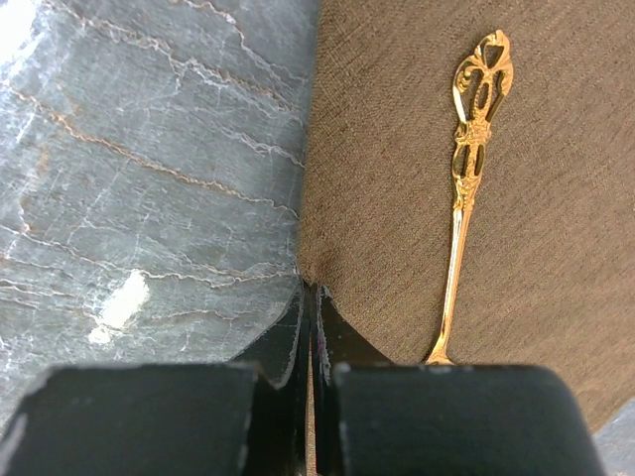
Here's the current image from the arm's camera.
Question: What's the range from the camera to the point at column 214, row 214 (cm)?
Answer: The depth is 13.1 centimeters.

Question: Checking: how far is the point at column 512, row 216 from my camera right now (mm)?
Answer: About 171 millimeters.

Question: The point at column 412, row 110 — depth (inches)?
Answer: About 5.4 inches from the camera.

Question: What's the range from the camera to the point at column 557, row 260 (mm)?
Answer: Roughly 190 millimeters from the viewpoint.

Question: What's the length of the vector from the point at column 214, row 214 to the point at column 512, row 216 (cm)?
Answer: They're about 12.7 centimeters apart.

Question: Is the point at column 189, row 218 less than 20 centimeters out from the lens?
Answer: Yes.

